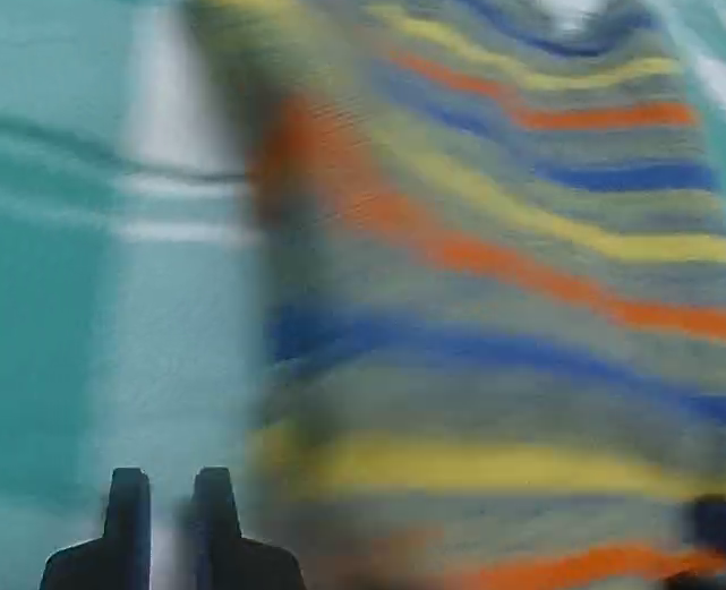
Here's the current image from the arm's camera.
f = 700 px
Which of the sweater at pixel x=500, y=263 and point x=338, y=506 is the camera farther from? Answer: the sweater at pixel x=500, y=263
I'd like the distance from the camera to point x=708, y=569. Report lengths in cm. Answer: 17.2 centimeters
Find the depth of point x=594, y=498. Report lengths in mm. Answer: 160 millimeters
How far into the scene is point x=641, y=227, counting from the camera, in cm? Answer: 22.4 centimeters
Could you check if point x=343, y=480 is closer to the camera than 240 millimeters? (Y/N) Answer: Y
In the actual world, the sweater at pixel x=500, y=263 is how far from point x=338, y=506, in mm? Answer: 76 millimeters
